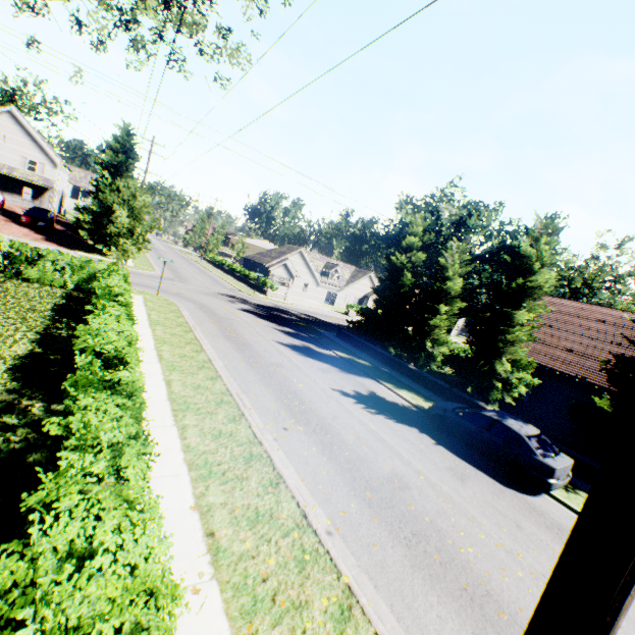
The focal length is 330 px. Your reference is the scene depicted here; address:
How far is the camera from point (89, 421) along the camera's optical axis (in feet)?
14.1

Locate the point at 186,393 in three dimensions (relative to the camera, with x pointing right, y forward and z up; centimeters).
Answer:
(-386, 958, -225)

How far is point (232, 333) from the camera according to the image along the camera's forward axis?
1822 cm

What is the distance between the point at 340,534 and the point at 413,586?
144 centimetres

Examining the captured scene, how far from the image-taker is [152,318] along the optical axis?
52.7ft

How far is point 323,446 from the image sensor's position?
30.1 feet

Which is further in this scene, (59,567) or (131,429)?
(131,429)

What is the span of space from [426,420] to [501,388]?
20.4 ft

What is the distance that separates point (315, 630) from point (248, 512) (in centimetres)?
213

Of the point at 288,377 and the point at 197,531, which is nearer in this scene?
the point at 197,531

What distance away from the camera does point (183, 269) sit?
4175 centimetres

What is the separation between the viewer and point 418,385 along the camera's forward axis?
62.3ft

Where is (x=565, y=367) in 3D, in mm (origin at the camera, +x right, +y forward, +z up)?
(13022, 17037, -2645)

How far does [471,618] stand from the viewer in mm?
5270

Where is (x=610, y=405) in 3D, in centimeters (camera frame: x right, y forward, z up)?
(1274, 1408, -383)

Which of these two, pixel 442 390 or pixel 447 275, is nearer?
pixel 442 390

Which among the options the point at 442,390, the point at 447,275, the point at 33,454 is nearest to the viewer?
the point at 33,454

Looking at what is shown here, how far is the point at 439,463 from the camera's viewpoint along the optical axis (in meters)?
10.3

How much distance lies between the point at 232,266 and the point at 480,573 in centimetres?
5230

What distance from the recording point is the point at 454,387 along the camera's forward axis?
18.3 metres

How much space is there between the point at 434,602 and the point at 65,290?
19.3 metres

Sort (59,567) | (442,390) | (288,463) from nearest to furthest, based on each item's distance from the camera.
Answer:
(59,567), (288,463), (442,390)

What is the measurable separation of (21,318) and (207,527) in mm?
11007
